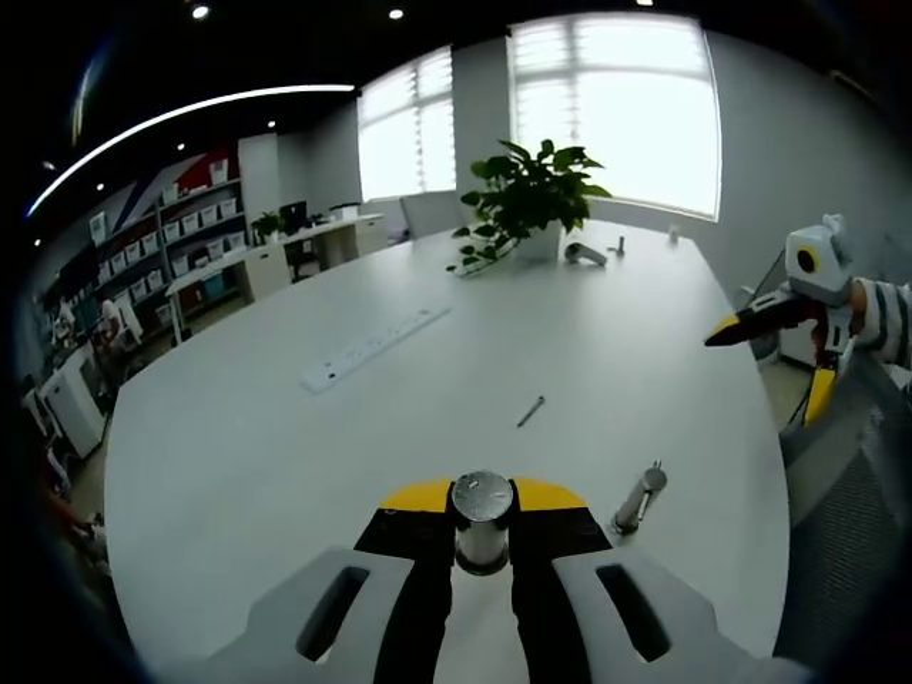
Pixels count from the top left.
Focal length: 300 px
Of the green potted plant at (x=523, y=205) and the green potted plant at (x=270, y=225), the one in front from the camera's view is the green potted plant at (x=523, y=205).
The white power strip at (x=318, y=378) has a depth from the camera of 38.6 cm.
